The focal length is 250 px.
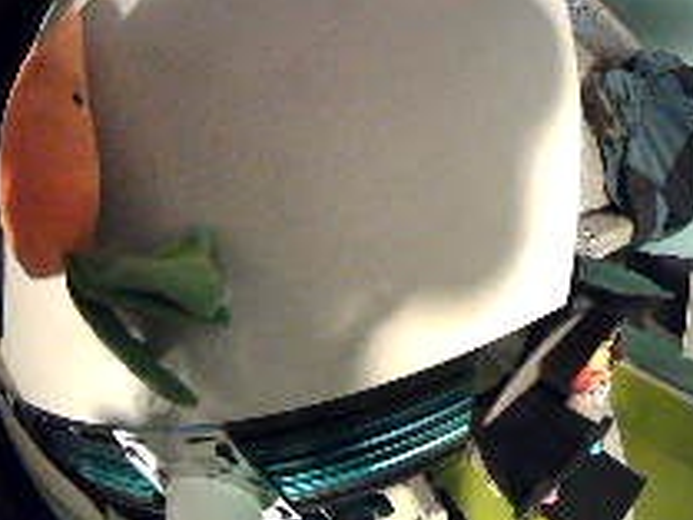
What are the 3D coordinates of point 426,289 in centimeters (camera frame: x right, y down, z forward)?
(4.4, 1.7, 13.6)

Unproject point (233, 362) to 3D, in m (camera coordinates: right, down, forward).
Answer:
(-0.061, 0.053, 0.125)

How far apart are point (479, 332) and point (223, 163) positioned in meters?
0.18

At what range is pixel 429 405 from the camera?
221mm

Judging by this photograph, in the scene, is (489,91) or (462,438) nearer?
(489,91)

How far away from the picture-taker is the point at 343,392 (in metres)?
0.14

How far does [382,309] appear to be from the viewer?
13.4 centimetres

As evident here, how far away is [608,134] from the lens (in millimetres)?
427

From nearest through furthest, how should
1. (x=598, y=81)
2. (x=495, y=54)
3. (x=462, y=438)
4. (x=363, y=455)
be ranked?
(x=495, y=54), (x=363, y=455), (x=462, y=438), (x=598, y=81)

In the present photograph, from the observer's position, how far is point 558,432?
45.4cm

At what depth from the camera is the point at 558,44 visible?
10.2 centimetres

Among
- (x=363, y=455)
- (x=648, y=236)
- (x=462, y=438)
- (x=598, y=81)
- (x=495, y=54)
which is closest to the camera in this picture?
(x=495, y=54)

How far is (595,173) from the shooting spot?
20.73 inches

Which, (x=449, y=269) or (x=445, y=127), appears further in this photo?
(x=449, y=269)

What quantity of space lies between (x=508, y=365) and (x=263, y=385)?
64.98 inches

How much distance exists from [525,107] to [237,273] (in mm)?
192

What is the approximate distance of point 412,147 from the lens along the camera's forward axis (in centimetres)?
11.2

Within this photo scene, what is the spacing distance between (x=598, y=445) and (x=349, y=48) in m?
1.12

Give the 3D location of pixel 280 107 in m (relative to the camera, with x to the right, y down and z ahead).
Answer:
(-0.032, -0.064, 0.098)

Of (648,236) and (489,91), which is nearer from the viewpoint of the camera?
(489,91)

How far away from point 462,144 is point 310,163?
81 millimetres

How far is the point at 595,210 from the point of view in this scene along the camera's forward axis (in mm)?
581

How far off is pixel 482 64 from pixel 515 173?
0.07 metres
